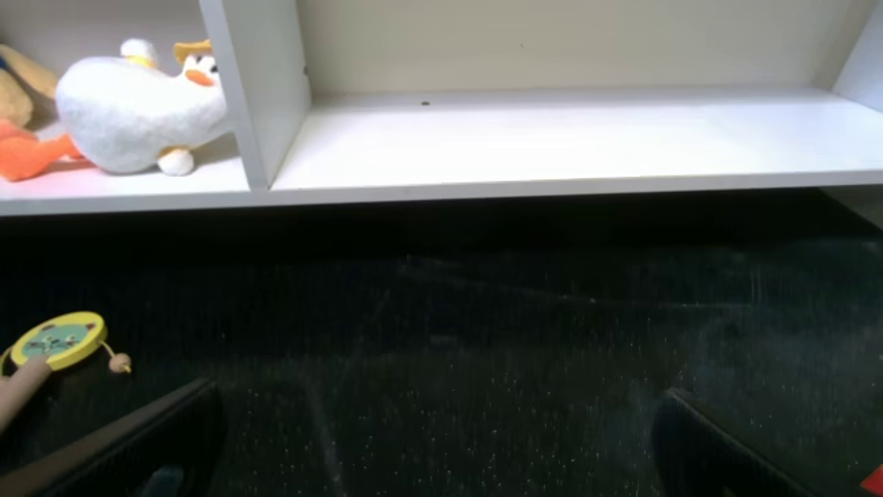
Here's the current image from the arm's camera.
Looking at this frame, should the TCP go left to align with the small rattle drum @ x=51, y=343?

Yes

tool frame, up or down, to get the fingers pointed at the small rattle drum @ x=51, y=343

You'd move down.

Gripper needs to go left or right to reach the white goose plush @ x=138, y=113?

Left for the white goose plush @ x=138, y=113.

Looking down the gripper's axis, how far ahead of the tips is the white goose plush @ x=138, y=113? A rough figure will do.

22cm along the approach axis.

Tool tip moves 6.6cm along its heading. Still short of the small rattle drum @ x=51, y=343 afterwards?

Yes

